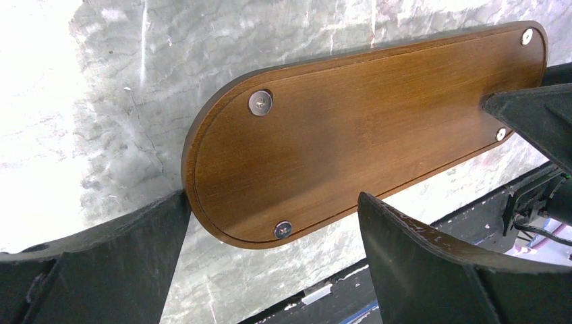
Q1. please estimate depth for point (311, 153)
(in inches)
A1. Depth: 6.2 inches.

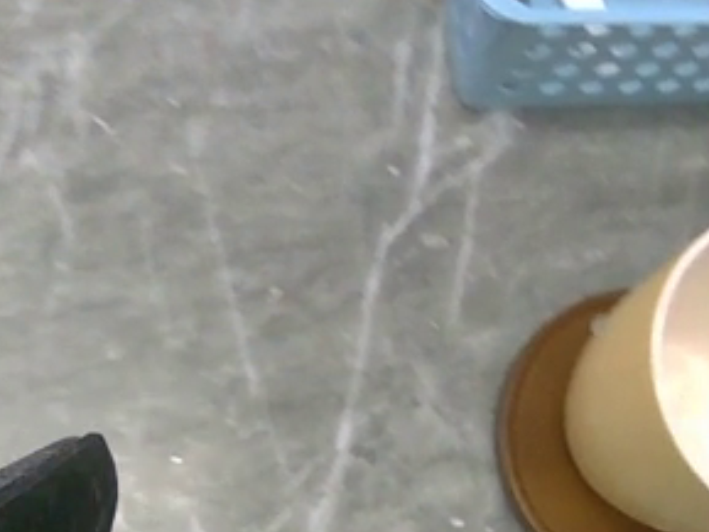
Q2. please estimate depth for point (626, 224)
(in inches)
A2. Depth: 15.4 inches.

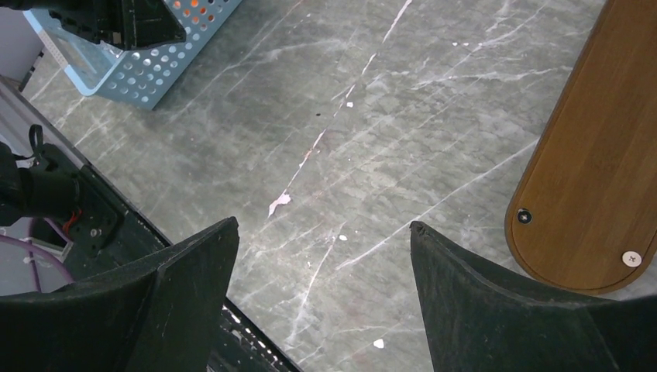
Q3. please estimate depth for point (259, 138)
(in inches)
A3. Depth: 15.6 inches.

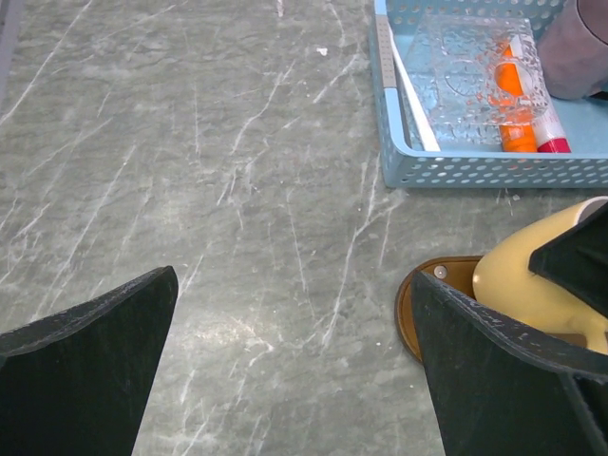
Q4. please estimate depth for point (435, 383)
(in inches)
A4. Depth: 4.7 inches.

